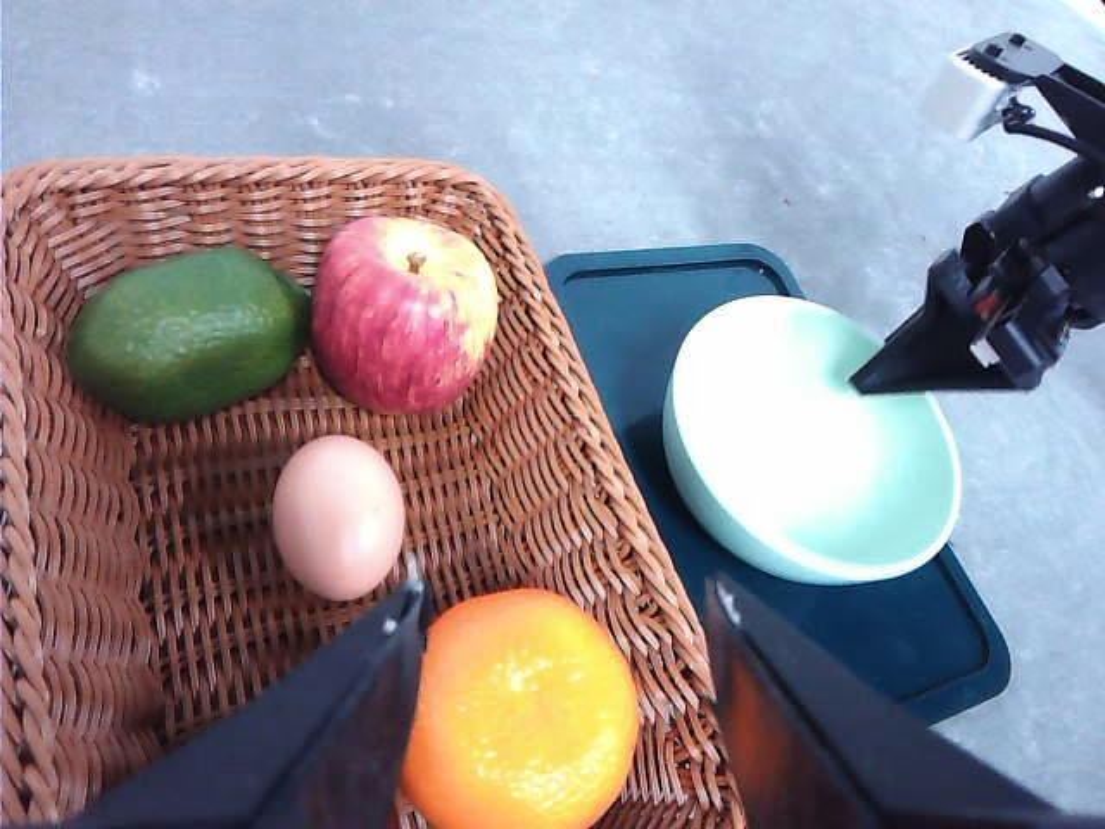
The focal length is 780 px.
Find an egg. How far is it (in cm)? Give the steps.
Pixel: (339, 517)
Edges: (338, 436), (338, 600)
Size in the image = 600 − 436 = 164 px
True size ≈ 5.8 cm
Distance = focal length × true size ÷ size in the image = 780 × 5.8 ÷ 164 = 27.6 cm
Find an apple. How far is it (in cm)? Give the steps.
Pixel: (406, 311)
Edges: (393, 414), (414, 220)
Size in the image = √((414 − 393)² + (414 − 220)²) = 195 px
True size ≈ 7.6 cm
Distance = focal length × true size ÷ size in the image = 780 × 7.6 ÷ 195 = 30.4 cm
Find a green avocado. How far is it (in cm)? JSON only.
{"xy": [183, 334], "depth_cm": 26.6}
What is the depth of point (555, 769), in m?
0.223
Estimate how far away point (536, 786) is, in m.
0.221
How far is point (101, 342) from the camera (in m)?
0.260
